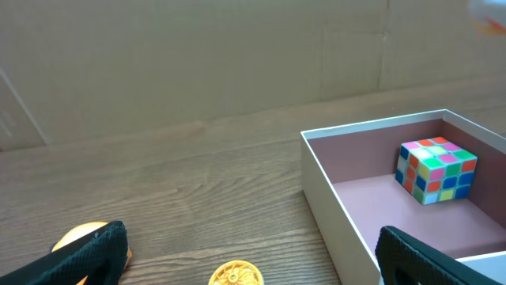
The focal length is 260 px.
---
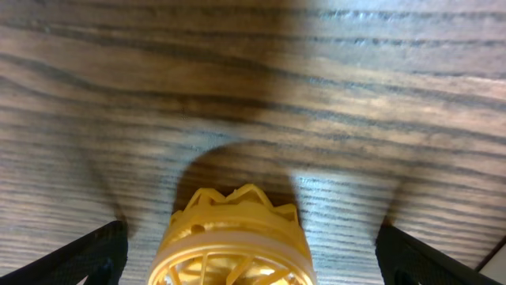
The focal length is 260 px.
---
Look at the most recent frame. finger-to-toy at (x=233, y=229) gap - 28 mm
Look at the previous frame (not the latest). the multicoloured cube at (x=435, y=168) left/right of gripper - right
